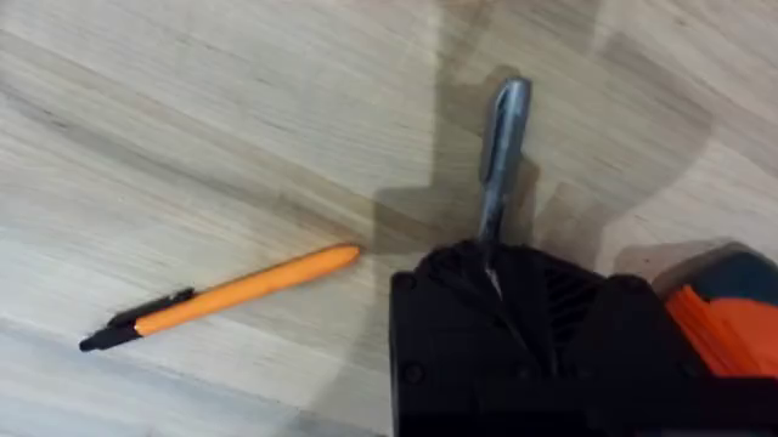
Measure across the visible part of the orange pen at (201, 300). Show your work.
True size ≈ 14.4 cm
Endpoints: (83, 340), (358, 247)
Size in the image = √((358 - 83)² + (340 - 247)²) = 290 px
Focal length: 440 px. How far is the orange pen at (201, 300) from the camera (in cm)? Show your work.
Distance from the camera = focal length × true size / size in the image = 440 × 14.4 / 290 = 21.8 cm
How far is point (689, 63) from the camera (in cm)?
17.1
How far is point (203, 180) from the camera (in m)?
0.186
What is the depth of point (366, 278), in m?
0.213
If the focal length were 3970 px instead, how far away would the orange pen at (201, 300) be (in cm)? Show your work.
Distance from the camera = focal length × true size / size in the image = 3970 × 14.4 / 290 = 197.1 cm
